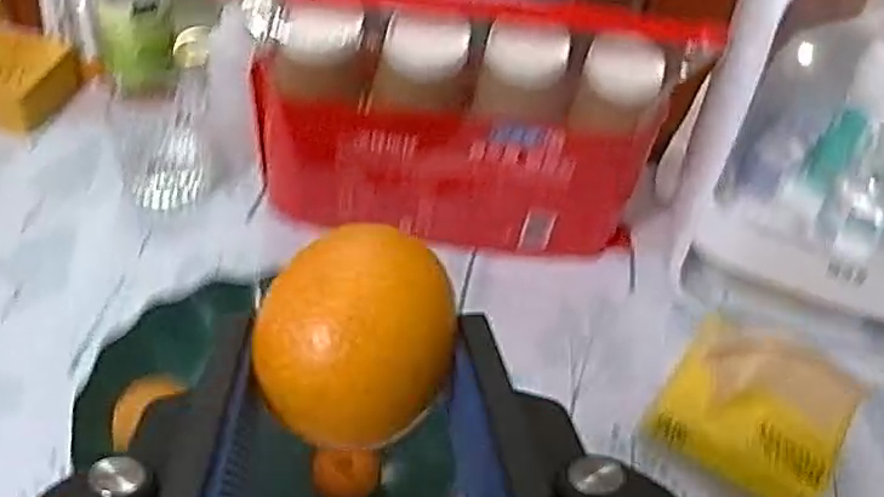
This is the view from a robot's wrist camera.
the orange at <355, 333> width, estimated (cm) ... 3.4
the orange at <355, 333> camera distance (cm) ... 10.0
